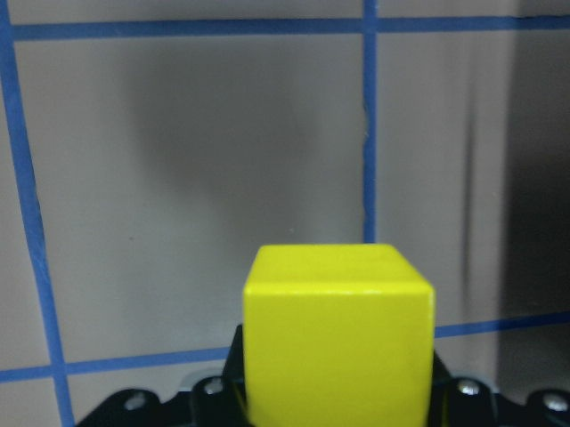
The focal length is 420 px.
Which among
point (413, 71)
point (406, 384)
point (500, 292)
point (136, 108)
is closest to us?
point (406, 384)

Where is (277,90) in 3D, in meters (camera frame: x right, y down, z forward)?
(-0.011, -0.087, 0.294)

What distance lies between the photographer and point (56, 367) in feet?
1.034

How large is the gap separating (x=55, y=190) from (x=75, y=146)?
0.034 m

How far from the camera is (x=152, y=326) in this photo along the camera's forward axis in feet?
1.045

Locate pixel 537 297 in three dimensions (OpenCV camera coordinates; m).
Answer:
(0.211, 0.073, 0.358)

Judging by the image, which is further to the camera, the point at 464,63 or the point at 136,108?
the point at 464,63

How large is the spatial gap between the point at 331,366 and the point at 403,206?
225 mm

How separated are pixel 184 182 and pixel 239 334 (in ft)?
0.599

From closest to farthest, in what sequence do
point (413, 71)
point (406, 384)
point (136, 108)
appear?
point (406, 384) → point (136, 108) → point (413, 71)

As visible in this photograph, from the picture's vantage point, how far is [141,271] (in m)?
0.308

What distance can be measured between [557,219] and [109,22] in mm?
371

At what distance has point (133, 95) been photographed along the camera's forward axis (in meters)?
0.281

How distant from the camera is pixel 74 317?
309 millimetres

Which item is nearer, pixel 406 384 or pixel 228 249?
pixel 406 384

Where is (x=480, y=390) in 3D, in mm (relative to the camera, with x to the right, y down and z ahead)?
(47, 44, 103)

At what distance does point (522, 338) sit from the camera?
14.35 inches

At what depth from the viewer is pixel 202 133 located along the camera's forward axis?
0.962 ft

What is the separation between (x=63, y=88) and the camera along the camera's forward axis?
274mm

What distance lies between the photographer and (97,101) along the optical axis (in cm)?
27.9

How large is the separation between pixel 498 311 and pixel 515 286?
2.6cm

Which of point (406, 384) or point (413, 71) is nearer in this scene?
point (406, 384)
